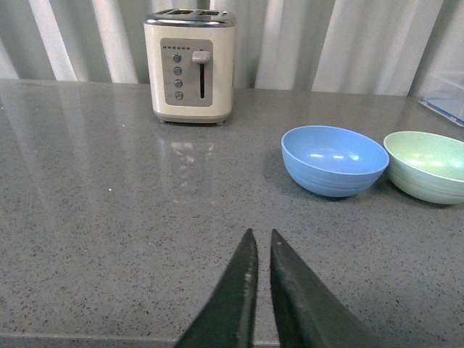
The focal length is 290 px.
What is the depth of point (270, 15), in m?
0.681
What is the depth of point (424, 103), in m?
0.730
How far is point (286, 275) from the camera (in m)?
0.076
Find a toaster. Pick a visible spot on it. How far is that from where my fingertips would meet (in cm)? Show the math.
Where the fingertips would meet: at (257, 239), depth ≈ 10.2 cm
Toaster: at (189, 43), depth ≈ 46.5 cm
Ahead = object depth - fingertip depth = 46.5 - 10.2 = 36.3 cm
Right of the fingertips ≈ -7.7 cm
Down from the fingertips ≈ -24.0 cm
Total distance = √(ahead² + right² + down²) = √(36.3² + (-7.7)² + (-24.0)²) = 44.2 cm
